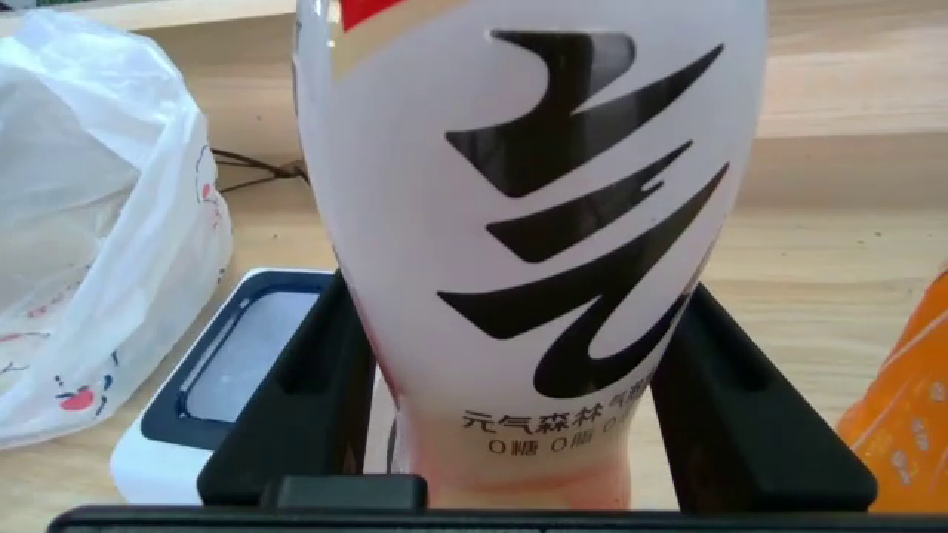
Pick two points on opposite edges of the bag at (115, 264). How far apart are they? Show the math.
Real size ≈ 24.2 cm
Endpoints: (115, 30), (115, 410)
Apparent size = 410 - 30 = 380 px
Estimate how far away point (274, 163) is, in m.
0.574
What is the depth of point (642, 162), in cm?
5.8
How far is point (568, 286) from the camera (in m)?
0.066
